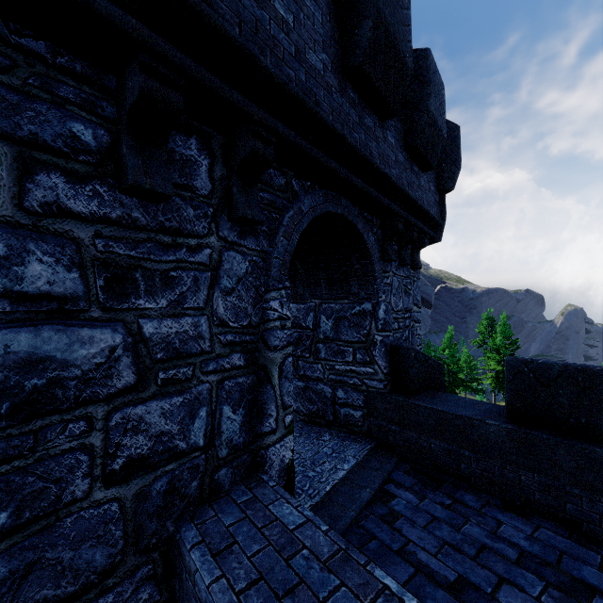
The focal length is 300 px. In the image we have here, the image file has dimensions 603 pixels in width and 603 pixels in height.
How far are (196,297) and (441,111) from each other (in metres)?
6.63

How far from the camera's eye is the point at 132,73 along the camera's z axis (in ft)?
6.68

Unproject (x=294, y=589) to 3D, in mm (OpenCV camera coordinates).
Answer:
(-44, 1798, 1884)

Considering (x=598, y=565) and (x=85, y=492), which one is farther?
(x=598, y=565)

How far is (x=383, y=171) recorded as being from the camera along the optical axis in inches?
193

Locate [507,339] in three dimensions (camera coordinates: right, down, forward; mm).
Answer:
(25413, 4710, 37219)

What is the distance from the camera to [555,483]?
3764 millimetres

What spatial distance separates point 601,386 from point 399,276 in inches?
158

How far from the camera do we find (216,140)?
289cm

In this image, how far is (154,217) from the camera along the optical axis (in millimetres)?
2398

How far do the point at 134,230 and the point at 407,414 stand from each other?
5.04 metres

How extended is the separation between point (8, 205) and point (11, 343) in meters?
0.78

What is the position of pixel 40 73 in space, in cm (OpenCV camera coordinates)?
(-160, -140, 184)

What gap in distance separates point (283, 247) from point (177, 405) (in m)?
1.99

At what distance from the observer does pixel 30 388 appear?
5.84ft

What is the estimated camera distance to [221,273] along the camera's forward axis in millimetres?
2920

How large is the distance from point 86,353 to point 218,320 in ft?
3.57

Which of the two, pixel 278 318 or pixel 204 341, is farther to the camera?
pixel 278 318

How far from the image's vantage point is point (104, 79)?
212cm

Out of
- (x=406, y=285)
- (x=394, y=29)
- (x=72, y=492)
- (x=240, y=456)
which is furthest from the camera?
(x=406, y=285)

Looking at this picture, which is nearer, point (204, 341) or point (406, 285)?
point (204, 341)

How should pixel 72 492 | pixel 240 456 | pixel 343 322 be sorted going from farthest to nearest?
pixel 343 322 → pixel 240 456 → pixel 72 492

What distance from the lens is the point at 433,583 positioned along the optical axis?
2.99 metres
